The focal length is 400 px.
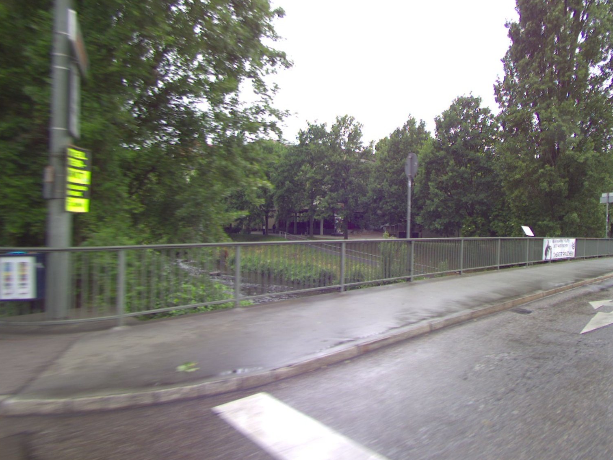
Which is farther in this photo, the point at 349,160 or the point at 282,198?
the point at 282,198

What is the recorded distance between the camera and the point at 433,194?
3341 cm

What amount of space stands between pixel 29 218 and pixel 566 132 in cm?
2924

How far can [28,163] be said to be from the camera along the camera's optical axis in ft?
22.8

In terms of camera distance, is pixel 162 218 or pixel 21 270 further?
pixel 162 218

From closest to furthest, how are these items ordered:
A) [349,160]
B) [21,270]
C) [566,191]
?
[21,270] → [566,191] → [349,160]

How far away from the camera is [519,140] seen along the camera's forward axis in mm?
28037

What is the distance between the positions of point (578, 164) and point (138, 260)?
2781cm

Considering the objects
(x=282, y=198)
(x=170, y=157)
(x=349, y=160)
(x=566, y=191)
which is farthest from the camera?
(x=282, y=198)

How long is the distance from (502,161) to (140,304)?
84.7ft

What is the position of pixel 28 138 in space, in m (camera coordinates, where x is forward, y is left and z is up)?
(6.88, 4.51, 1.44)

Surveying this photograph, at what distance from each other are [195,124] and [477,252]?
8301 millimetres

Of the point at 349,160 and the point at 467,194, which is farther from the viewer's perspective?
the point at 349,160

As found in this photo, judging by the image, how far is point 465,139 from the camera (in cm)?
3228

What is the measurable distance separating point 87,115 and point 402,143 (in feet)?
118

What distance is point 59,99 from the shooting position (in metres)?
5.56

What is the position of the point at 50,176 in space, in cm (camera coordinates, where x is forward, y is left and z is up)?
(554, 335, 68)

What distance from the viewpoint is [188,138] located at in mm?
8243

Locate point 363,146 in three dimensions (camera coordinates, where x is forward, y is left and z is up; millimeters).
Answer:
(49370, -7152, 9932)

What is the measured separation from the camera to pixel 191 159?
8115 mm

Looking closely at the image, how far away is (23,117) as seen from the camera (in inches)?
277

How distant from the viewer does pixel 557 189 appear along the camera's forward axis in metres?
28.0

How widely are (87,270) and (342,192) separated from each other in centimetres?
3968
